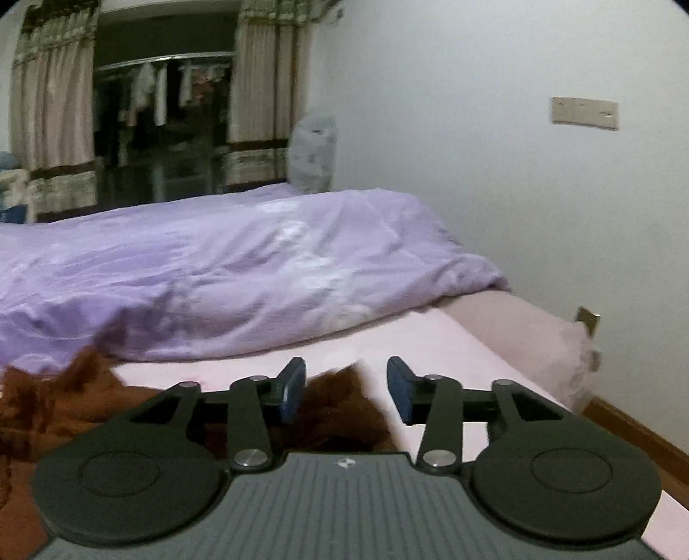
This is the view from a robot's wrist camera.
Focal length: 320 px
At which pixel can you see the bed, and how far away, in meters? -> (430, 345), 0.4 metres
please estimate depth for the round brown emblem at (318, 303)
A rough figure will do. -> not in this picture
Camera distance of point (174, 195)? A rough figure will do. -> 2.8 metres
Which one's nearer, point (614, 369) or point (355, 72)? -> point (614, 369)
